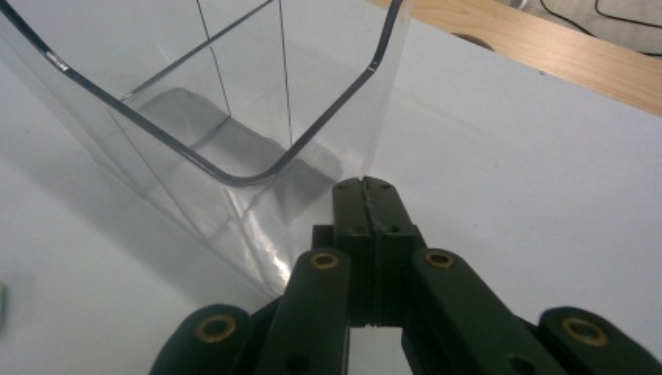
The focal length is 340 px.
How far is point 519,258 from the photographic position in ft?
0.478

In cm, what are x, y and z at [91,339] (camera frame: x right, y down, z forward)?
(-8.7, 5.6, 12.2)

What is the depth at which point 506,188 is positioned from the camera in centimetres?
16.5

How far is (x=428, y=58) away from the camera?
0.215 m

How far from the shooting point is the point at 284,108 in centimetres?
19.0

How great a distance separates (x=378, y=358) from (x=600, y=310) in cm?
9.2

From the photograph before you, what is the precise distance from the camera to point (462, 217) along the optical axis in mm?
155

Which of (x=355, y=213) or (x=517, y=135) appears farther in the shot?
(x=517, y=135)

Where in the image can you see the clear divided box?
[234,117]

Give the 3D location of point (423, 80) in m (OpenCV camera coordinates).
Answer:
(0.056, -0.064, 0.204)

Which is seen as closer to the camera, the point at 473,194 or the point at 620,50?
the point at 473,194

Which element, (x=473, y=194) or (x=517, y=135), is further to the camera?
(x=517, y=135)

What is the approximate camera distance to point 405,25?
231 millimetres

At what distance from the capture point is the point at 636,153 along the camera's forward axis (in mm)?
180

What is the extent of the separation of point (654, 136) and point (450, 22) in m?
0.156

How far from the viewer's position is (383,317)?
0.078 m

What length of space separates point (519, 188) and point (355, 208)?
114 millimetres
